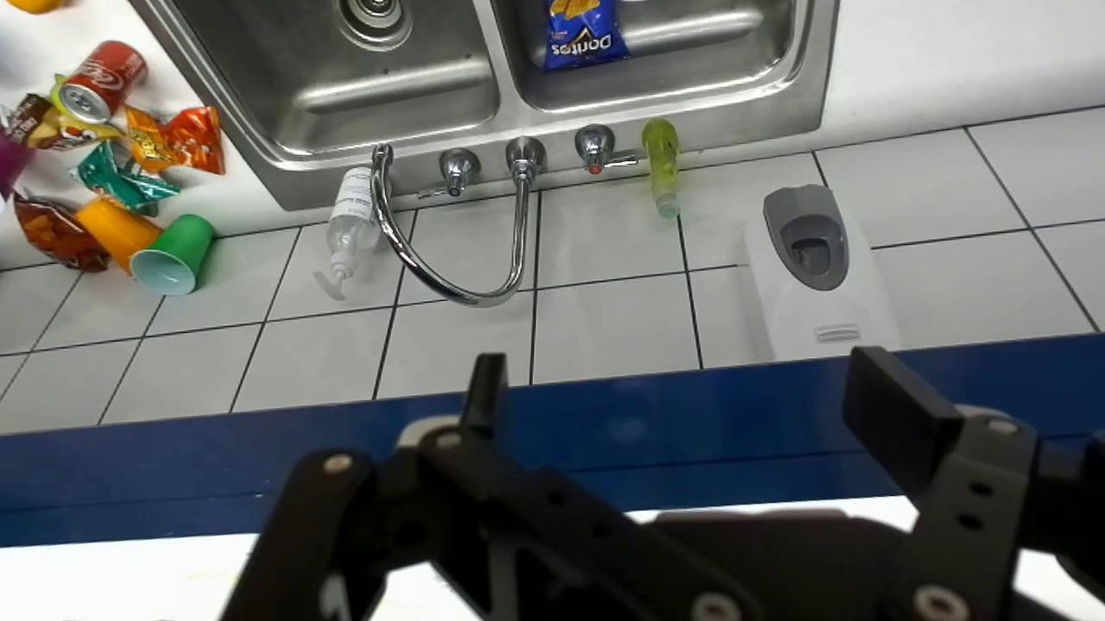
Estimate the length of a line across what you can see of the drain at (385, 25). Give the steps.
Actual span ≈ 10.2 cm
Edge pixels: (339, 25), (412, 25)
Apparent span = 412 − 339 = 73 px
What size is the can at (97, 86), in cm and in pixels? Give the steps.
Actual span ≈ 11.6 cm
Edge pixels: (73, 117), (130, 46)
Apparent span = √((130 − 73)² + (117 − 46)²) = 91 px
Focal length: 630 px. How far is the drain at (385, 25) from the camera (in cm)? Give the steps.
Distance = focal length × actual span ÷ apparent span = 630 × 10.2 ÷ 73 = 88.0 cm
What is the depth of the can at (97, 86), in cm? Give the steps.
Distance = focal length × actual span ÷ apparent span = 630 × 11.6 ÷ 91 = 80.3 cm
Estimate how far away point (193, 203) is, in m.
1.00
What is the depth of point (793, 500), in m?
0.28
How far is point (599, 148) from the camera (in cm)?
87.4
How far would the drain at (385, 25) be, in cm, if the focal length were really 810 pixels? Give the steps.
Distance = focal length × actual span ÷ apparent span = 810 × 10.2 ÷ 73 = 113.2 cm
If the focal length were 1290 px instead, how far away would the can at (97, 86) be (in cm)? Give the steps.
Distance = focal length × actual span ÷ apparent span = 1290 × 11.6 ÷ 91 = 164.4 cm
